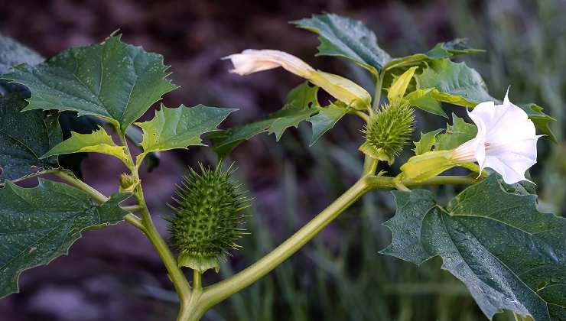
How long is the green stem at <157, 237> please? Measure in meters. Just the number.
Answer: 0.089
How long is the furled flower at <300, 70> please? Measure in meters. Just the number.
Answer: 0.077
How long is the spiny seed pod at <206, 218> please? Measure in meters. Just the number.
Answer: 0.051
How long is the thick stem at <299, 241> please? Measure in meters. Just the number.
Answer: 0.144
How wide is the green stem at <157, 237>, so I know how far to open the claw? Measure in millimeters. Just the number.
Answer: 5
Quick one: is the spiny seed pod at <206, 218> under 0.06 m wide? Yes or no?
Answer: Yes
